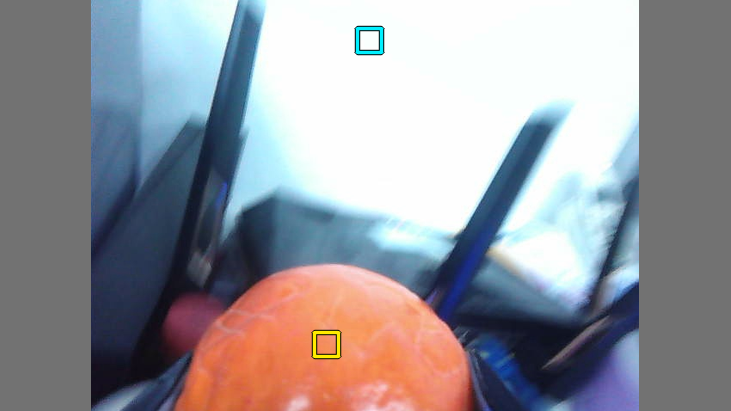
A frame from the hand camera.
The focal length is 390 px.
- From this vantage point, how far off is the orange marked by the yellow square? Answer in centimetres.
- About 7.8 cm
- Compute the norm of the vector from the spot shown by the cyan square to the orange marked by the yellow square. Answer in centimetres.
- About 39.7 cm
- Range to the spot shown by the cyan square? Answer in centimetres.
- About 41.9 cm
